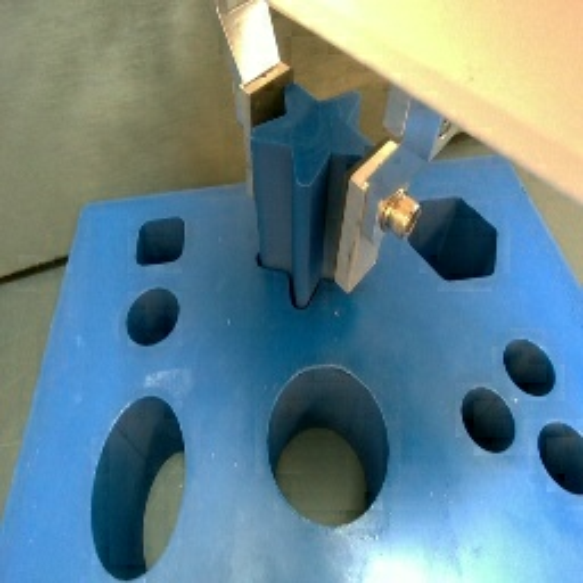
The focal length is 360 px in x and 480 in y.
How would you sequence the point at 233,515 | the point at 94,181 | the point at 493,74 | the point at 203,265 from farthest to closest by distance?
the point at 94,181 → the point at 203,265 → the point at 233,515 → the point at 493,74

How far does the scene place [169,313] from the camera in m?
0.165

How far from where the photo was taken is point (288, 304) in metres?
0.151

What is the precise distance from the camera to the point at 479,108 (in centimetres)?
6.9

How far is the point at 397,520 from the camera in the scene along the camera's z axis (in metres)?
0.112

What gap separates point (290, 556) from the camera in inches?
4.26

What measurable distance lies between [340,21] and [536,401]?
12.1 centimetres

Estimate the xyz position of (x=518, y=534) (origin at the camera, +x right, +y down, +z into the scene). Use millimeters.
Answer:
(73, 57, 111)

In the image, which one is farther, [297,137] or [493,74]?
[297,137]

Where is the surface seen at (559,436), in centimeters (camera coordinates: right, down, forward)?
(10.2, 4.0, 13.2)

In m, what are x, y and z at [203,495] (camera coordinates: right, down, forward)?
(-0.026, 0.049, 0.116)

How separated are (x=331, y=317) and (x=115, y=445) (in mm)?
91

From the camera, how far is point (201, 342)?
0.144 meters

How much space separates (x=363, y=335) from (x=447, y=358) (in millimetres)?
33

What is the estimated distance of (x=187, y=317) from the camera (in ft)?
0.489

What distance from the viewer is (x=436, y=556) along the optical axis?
0.108 m

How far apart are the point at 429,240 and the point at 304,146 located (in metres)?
0.114

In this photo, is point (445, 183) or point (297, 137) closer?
point (297, 137)

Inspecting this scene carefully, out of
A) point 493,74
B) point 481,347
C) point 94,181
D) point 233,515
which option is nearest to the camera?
point 493,74

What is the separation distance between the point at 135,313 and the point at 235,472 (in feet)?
0.238

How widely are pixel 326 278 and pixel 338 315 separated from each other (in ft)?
0.040

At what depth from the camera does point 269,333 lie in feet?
0.475

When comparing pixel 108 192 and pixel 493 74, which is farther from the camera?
pixel 108 192
